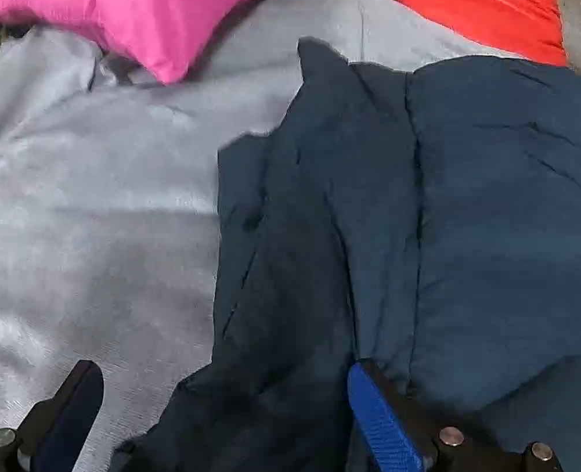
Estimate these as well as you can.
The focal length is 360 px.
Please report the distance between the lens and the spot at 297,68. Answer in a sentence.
The distance between the camera and the spot at 297,68 comes out to 14.3 inches.
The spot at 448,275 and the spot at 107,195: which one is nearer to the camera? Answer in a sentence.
Between the spot at 448,275 and the spot at 107,195, the one closer to the camera is the spot at 448,275.
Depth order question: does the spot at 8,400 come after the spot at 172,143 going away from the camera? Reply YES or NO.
NO.
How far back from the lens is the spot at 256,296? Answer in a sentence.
In this image, the depth of the spot at 256,296 is roughly 4.6 inches.
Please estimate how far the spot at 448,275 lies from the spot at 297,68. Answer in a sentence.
Taking depth into account, the spot at 448,275 and the spot at 297,68 are 12.3 inches apart.
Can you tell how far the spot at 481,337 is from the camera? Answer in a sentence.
The depth of the spot at 481,337 is 4.3 inches.
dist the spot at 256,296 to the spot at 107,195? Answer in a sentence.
The vector from the spot at 256,296 to the spot at 107,195 has a length of 6.5 inches.
